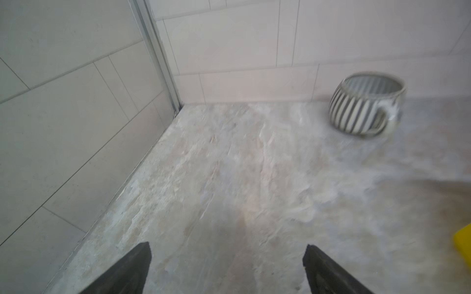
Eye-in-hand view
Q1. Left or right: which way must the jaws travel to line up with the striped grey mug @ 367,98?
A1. right

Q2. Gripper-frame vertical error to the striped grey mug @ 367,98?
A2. up: 45 millimeters

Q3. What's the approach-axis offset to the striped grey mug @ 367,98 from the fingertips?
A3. roughly 193 millimeters

